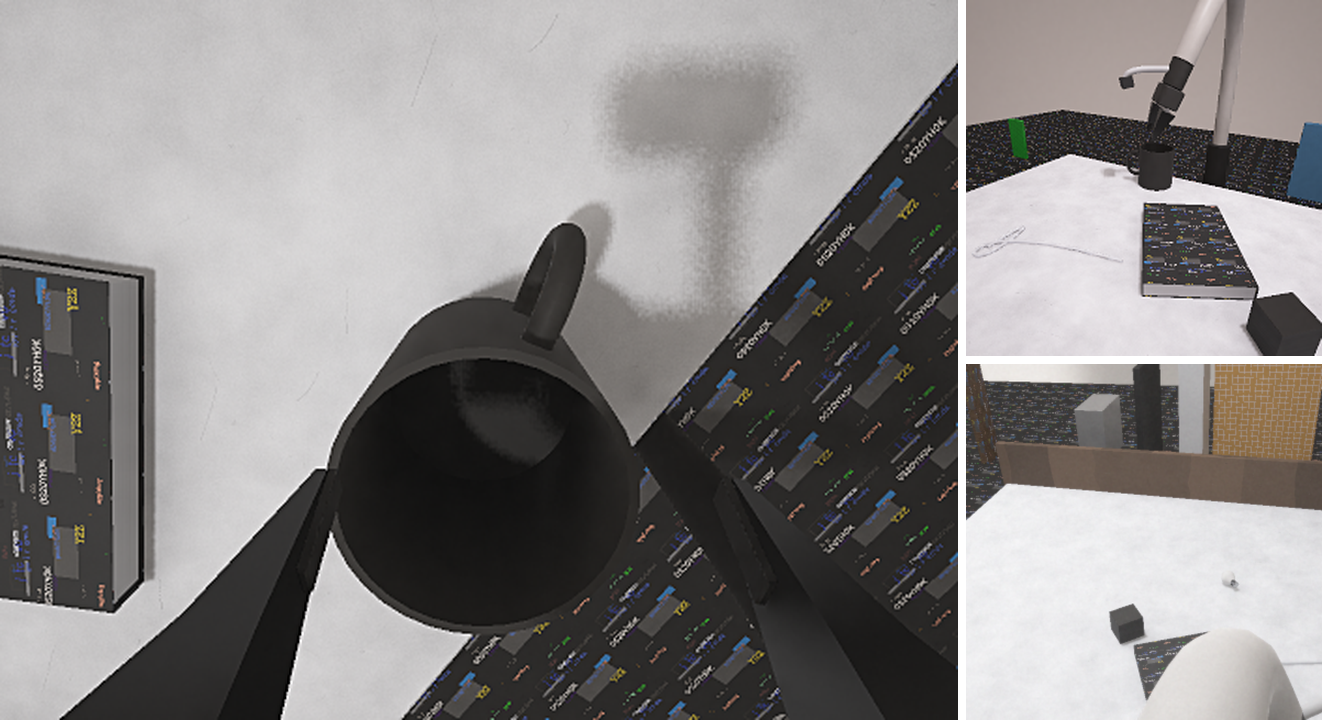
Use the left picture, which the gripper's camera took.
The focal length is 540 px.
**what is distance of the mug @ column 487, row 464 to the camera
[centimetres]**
About 25.3 centimetres.

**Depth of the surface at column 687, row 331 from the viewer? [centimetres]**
24.1 centimetres or so.

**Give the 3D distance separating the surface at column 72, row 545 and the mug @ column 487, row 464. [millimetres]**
~189 millimetres

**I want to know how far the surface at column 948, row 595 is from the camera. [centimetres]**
It's 113.5 centimetres away.

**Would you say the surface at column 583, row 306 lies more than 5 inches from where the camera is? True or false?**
True.

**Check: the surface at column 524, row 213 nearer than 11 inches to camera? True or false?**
True.

